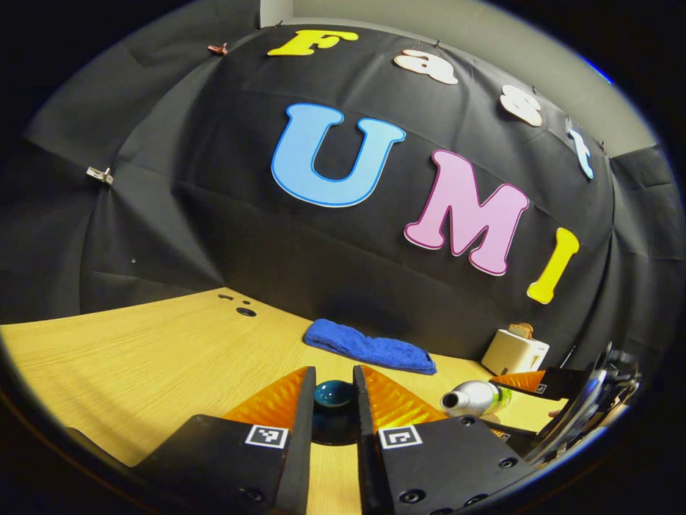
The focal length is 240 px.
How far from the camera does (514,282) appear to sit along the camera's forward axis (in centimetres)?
64.6

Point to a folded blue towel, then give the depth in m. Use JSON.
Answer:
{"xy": [370, 347], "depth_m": 0.576}

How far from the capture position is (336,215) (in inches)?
25.40

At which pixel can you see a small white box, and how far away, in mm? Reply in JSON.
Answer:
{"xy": [514, 351], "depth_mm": 560}

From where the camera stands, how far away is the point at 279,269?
681 millimetres

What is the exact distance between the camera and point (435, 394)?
1.313 feet

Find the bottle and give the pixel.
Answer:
[472, 398]

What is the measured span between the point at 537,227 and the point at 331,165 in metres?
0.734

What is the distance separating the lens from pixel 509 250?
633 millimetres

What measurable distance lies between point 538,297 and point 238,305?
1028 mm

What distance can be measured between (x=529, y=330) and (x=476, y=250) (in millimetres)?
396

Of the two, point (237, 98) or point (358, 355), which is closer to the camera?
point (358, 355)

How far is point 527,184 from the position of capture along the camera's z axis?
605 mm

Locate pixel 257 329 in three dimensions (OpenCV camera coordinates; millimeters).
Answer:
(-198, 189, 505)

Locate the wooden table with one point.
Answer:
(145, 352)

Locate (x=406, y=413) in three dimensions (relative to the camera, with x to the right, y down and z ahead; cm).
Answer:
(2.6, 7.3, 7.5)

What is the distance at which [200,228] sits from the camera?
0.654m

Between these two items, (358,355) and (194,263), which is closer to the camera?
(358,355)

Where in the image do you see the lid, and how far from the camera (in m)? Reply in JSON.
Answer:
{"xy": [334, 394], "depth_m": 0.111}

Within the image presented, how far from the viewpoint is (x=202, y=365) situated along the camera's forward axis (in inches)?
10.53

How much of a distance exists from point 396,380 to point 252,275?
52.8cm

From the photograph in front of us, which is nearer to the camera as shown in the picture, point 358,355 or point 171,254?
point 358,355
